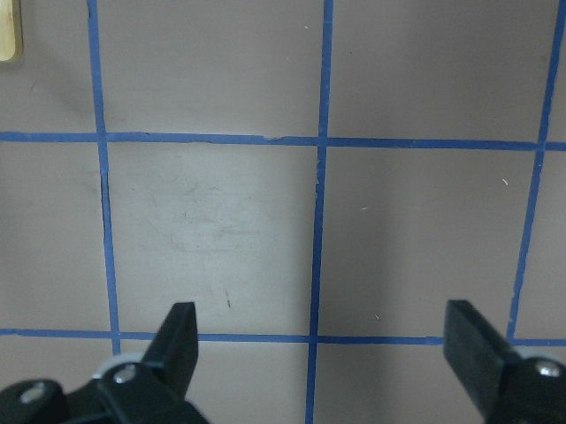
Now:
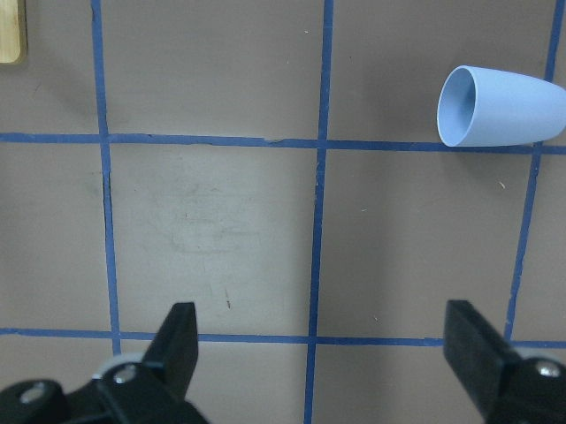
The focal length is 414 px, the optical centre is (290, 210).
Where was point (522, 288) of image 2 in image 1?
[525, 286]
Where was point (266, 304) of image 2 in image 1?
[267, 303]
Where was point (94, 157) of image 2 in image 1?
[91, 156]
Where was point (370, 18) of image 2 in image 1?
[371, 13]
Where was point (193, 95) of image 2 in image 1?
[191, 93]
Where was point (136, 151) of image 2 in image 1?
[134, 150]
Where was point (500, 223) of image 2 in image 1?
[502, 220]
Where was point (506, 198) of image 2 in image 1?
[509, 195]
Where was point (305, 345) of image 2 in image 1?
[306, 345]
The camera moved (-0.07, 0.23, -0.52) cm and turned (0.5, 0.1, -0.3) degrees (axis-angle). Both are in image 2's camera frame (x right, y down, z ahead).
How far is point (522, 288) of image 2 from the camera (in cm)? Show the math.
Same point in image 1: (525, 286)
Lens distortion: small
With the camera's turn undone = (525, 286) rotated by (-0.5, -0.1, 0.3) degrees = (524, 291)
Parallax in y = 291 - 288 = 3 px, too small to triangulate
Depth: about 49.5 cm
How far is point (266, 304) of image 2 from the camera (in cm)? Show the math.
Same point in image 1: (267, 303)
Lens distortion: small
With the camera's turn undone = (267, 303) rotated by (-0.5, -0.1, 0.3) degrees = (266, 307)
Parallax in y = 307 - 304 = 3 px, too small to triangulate
Depth: about 49.7 cm
